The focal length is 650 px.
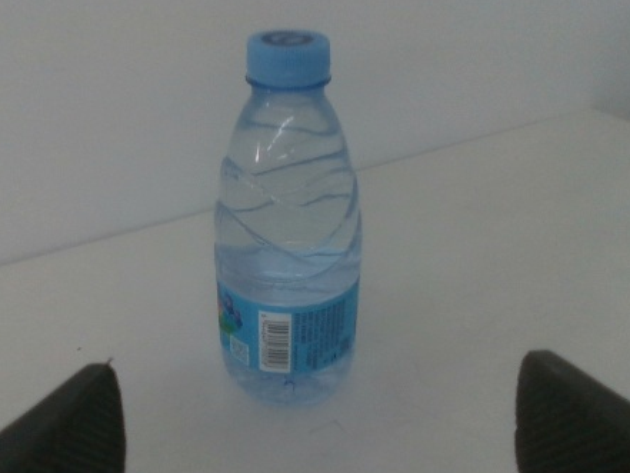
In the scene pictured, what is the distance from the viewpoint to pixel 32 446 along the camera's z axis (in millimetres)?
85

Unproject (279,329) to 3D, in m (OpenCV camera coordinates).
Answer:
(-0.015, 0.040, 0.277)

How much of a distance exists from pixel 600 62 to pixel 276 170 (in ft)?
1.668

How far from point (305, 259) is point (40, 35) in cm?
21.2

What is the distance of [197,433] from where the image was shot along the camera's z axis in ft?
0.943

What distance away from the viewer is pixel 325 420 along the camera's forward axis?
294mm

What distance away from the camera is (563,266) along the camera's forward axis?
0.405 m

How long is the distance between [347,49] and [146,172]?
0.170m

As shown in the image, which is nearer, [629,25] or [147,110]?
[147,110]

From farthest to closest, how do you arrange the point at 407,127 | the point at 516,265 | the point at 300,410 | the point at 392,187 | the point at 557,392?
the point at 407,127, the point at 392,187, the point at 516,265, the point at 300,410, the point at 557,392

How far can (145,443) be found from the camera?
0.282m

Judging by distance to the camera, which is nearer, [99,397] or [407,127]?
[99,397]

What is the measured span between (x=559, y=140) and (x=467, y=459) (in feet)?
1.223

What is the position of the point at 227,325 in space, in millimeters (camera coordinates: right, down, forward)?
(-39, 40, 291)

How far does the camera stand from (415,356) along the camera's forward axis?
332 millimetres

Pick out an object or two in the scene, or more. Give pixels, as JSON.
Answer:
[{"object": "bottle", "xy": [290, 240]}]

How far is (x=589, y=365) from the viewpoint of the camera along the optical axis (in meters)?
0.328

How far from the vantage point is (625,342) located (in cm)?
34.4
